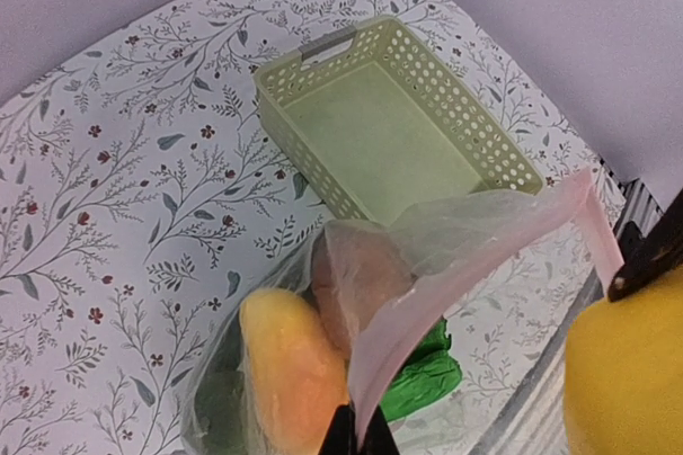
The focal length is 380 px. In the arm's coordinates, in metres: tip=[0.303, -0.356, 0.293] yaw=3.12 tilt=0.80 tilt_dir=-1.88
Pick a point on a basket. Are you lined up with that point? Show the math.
Basket: at (379, 125)
Spot straight below the gripper: (299, 381)
Error right in the image ≈ 0.110 m
Error up in the image ≈ 0.283 m
Image right, in the arm's axes = (cos(yaw), sin(yaw)) = (cos(3.12), sin(3.12)) = (-1.000, 0.022)
Image up, in the arm's axes = (-sin(yaw), cos(yaw)) = (-0.022, -1.000)
Move = error right × image right + error up × image up = 0.110 × (-1.000, 0.022) + 0.283 × (-0.022, -1.000) = (-0.116, -0.281) m
New position = tip + move = (0.303, -0.356) + (-0.116, -0.281) = (0.187, -0.637) m
Distance to move = √((-0.116)² + (-0.281)²) = 0.304 m
Lined up (within 0.02 m)? 0.304 ≥ 0.02, so no
